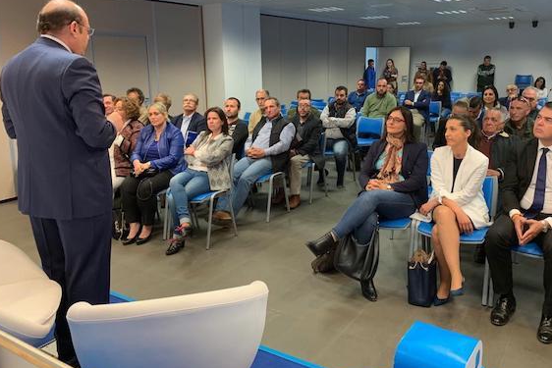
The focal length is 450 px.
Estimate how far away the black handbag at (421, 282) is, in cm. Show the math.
Edge pixels: (422, 249), (421, 307)
True span ≈ 37.9 cm
Span in pixels = √((422 − 421)² + (307 − 249)²) = 58 px
Distance from the camera = focal length × true span ÷ span in pixels = 450 × 37.9 ÷ 58 = 294.1 cm
